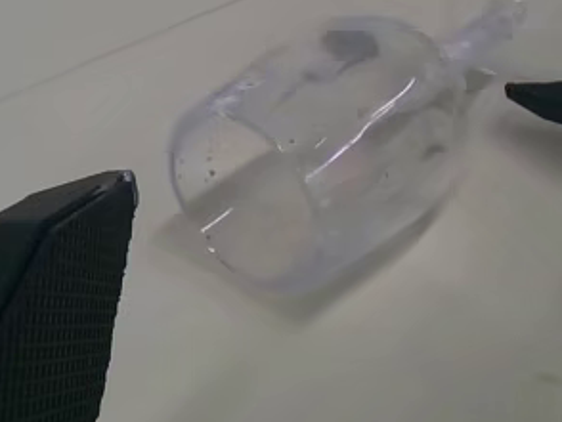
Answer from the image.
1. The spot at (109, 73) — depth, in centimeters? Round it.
33 centimeters
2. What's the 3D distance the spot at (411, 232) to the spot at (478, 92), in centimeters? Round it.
9 centimeters
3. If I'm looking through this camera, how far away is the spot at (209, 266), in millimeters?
237 millimeters
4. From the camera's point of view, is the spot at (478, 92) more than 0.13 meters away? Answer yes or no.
Yes
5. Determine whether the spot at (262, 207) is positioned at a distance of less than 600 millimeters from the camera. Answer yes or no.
Yes
